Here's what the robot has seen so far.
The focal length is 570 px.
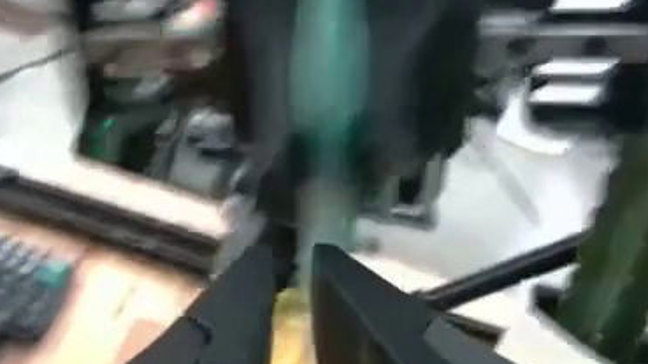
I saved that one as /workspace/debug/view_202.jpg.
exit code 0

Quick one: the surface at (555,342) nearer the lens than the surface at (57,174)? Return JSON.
{"result": true}
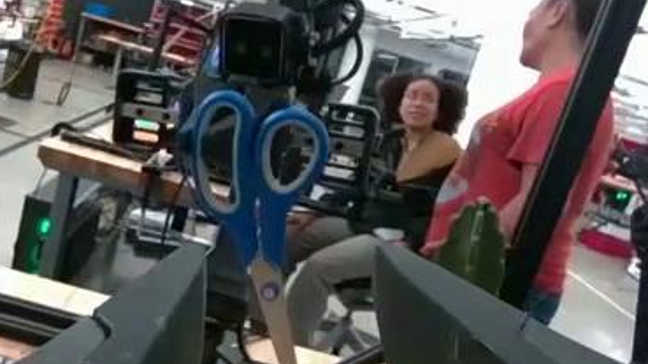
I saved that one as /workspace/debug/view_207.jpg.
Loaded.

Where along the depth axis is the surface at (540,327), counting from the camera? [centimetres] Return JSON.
{"result_cm": 7.5}
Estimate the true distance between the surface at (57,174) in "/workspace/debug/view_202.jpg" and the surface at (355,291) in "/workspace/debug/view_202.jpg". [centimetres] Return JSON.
{"result_cm": 69.8}
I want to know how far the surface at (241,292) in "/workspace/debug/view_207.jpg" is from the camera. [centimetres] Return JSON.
{"result_cm": 72.8}
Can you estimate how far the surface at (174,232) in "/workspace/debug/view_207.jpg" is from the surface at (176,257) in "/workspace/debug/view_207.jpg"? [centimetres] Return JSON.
{"result_cm": 281.2}
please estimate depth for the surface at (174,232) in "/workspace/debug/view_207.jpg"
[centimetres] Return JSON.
{"result_cm": 280.0}
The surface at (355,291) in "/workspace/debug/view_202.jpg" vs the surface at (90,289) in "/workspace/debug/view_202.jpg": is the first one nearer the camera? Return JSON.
{"result": true}
